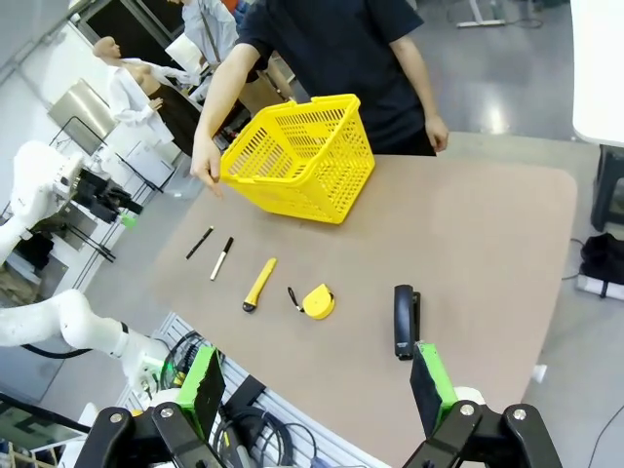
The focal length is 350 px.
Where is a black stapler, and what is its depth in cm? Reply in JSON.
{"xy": [406, 297], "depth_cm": 54.0}
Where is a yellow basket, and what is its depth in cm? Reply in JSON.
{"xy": [295, 141], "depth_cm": 95.7}
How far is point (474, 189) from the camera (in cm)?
64.4
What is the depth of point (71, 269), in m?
3.864
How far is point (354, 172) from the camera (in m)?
0.762
